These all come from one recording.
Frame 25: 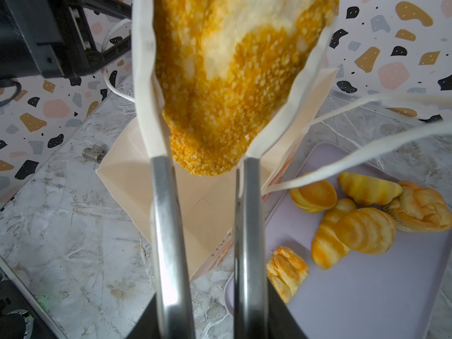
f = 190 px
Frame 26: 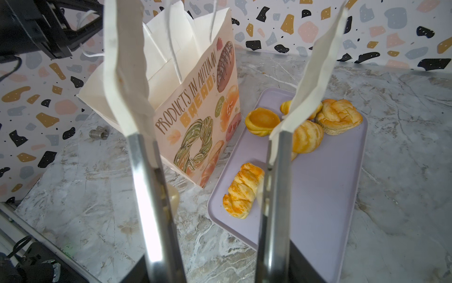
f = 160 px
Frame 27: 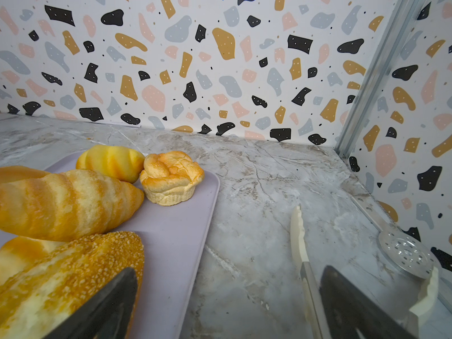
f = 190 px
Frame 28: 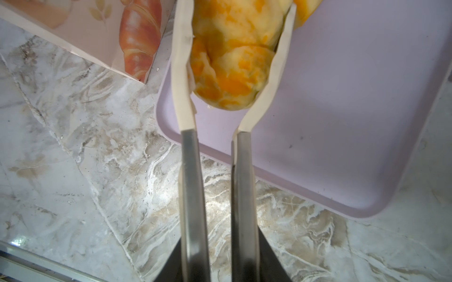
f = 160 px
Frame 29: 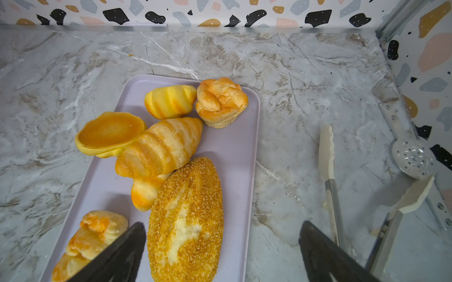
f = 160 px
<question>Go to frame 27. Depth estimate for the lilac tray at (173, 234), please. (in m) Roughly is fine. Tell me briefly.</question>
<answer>Roughly 0.24 m.</answer>
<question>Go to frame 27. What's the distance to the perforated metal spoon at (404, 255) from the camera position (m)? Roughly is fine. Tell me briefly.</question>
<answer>Maybe 0.24 m.</answer>
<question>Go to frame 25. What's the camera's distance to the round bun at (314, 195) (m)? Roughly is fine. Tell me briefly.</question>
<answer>Roughly 0.35 m.</answer>
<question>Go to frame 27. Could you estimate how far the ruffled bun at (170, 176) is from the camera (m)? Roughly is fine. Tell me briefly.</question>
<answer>Close to 0.25 m.</answer>
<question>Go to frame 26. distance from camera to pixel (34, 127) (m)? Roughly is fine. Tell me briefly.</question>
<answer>Roughly 0.50 m.</answer>
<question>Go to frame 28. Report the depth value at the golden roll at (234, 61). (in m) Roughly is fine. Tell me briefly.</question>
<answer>Roughly 0.09 m.</answer>
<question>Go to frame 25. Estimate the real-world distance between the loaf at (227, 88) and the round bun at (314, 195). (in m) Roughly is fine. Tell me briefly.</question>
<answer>Approximately 0.32 m.</answer>
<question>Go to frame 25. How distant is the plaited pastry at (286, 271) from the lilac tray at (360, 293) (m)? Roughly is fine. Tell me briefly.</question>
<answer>~0.14 m</answer>
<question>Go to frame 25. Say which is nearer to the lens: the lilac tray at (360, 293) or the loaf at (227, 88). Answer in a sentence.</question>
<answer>It looks like the loaf is nearer.</answer>
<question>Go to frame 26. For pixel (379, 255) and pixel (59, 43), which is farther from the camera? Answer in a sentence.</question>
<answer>Pixel (379, 255) sits farther back.</answer>
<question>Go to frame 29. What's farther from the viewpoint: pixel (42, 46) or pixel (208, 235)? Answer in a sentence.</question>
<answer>That would be pixel (42, 46).</answer>
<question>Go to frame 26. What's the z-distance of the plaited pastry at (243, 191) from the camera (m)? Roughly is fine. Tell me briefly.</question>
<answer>About 0.32 m.</answer>
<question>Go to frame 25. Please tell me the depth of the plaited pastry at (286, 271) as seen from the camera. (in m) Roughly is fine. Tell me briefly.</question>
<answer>Close to 0.31 m.</answer>
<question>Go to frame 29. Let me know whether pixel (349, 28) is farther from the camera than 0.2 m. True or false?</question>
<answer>true</answer>
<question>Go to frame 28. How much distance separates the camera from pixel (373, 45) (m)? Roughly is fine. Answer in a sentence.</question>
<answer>The camera is 0.17 m from pixel (373, 45).</answer>
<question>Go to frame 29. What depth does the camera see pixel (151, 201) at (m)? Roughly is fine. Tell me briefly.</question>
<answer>0.23 m.</answer>
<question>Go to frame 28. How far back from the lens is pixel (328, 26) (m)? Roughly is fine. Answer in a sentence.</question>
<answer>The depth is 0.17 m.</answer>
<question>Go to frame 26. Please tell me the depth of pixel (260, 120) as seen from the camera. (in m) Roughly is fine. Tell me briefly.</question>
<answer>0.38 m, roughly.</answer>
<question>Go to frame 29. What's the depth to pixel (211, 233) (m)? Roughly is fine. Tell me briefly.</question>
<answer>Maybe 0.19 m.</answer>
